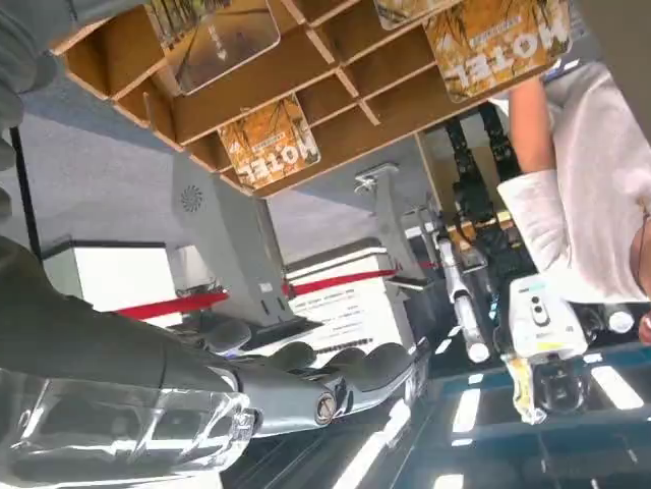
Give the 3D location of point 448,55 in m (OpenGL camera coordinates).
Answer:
(0.059, 0.091, -0.215)

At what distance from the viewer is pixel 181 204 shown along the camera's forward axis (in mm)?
1485

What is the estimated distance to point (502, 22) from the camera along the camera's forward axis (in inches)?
8.04

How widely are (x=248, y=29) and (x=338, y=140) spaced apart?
97mm

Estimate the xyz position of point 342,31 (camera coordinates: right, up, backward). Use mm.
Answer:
(8, 104, -215)

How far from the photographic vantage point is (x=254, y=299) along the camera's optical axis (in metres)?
1.36

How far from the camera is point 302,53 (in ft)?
0.73

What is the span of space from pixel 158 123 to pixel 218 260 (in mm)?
1189

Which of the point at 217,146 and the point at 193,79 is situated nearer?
the point at 193,79

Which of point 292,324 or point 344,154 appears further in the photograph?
point 292,324

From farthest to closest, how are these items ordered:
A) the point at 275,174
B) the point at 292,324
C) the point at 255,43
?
the point at 292,324, the point at 275,174, the point at 255,43

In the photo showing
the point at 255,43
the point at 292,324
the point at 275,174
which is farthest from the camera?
the point at 292,324

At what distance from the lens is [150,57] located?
0.21 meters

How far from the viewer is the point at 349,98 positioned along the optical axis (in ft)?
0.78

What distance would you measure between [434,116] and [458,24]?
4.8 centimetres

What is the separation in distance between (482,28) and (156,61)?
0.505ft

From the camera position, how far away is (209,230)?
141.6 centimetres

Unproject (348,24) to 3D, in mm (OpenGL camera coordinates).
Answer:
(11, 107, -214)

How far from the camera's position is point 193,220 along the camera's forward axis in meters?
1.45

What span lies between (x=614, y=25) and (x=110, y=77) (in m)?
0.34

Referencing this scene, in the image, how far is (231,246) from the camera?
1370mm

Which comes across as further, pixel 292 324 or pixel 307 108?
pixel 292 324
